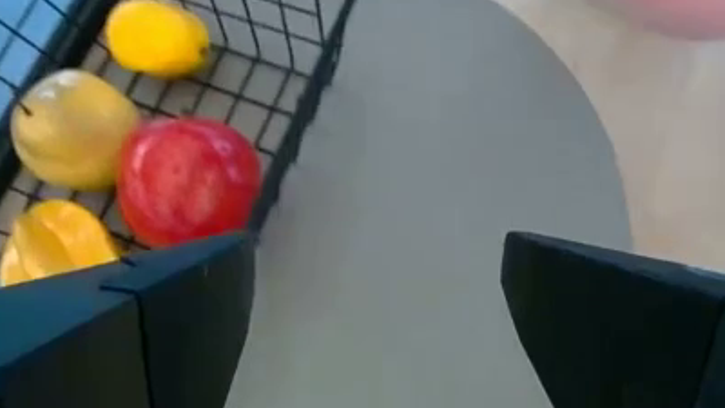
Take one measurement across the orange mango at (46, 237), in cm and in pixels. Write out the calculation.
Actual size ≈ 6.1 cm
Edge pixels: (5, 246), (105, 226)
Size in the image = √((105 − 5)² + (246 − 226)²) = 102 px
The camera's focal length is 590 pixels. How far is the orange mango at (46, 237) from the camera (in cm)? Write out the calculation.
Distance = focal length × actual size ÷ size in the image = 590 × 6.1 ÷ 102 = 35.3 cm
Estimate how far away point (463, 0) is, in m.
0.404
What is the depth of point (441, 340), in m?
0.338
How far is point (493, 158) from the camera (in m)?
0.367
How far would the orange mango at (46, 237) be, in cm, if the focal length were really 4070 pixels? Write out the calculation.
Distance = focal length × actual size ÷ size in the image = 4070 × 6.1 ÷ 102 = 243.4 cm
